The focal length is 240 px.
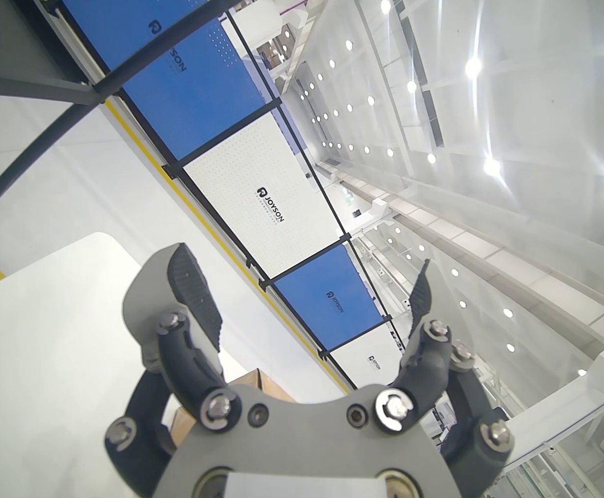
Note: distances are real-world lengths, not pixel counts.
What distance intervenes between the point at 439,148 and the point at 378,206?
11.205 ft

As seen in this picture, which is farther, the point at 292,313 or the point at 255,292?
the point at 292,313

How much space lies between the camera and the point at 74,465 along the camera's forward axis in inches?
8.99

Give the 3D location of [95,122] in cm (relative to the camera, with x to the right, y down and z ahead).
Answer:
(-140.1, -85.2, 153.1)

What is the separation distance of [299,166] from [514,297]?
8951 millimetres

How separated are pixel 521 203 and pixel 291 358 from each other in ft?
28.643

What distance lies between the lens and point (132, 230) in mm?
1394

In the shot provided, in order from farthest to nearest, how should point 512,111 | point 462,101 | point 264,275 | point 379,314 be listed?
point 462,101, point 512,111, point 379,314, point 264,275

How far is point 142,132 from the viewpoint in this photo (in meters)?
2.053

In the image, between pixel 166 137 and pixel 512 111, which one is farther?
pixel 512 111

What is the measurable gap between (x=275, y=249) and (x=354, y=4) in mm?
11020

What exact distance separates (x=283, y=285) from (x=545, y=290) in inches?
326.79

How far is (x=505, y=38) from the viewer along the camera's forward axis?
514.3cm

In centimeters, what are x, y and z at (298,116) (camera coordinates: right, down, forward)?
(-18.2, -681.5, 1202.3)

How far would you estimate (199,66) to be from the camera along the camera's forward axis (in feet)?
6.049

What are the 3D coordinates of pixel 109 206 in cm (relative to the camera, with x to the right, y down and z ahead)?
(-109.0, -23.7, 130.6)

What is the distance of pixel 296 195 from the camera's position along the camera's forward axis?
238.7 centimetres

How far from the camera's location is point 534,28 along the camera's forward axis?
175.44 inches

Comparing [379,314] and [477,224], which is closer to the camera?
[379,314]

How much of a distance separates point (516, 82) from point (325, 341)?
8059 millimetres

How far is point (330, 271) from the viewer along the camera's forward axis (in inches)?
111.22

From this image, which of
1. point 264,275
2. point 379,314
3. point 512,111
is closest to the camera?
point 264,275

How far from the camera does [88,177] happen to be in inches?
49.87
